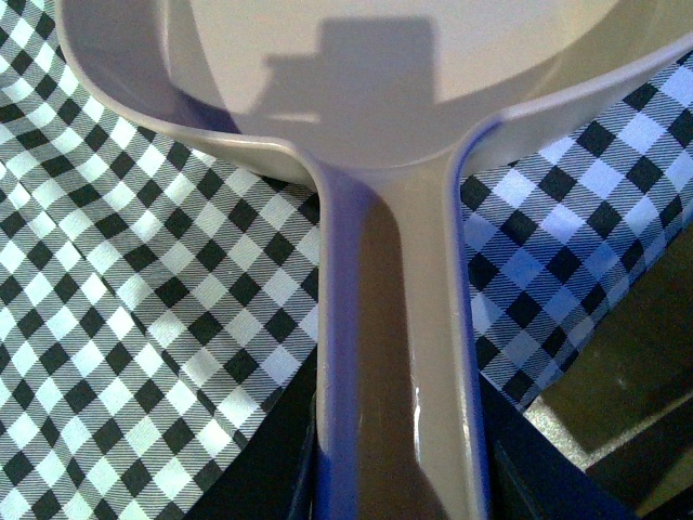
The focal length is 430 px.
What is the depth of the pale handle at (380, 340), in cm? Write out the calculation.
Real size: about 2.7 cm
Edge pixels: (319, 341), (471, 340)
Size in pixels = sqrt((471 - 319)^2 + (341 - 340)^2) = 152 px
Distance from the camera = focal length * real size / size in pixels = 430 * 2.7 / 152 = 7.6 cm
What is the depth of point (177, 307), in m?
0.165
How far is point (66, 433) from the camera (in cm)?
17.0
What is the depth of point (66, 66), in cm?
20.2
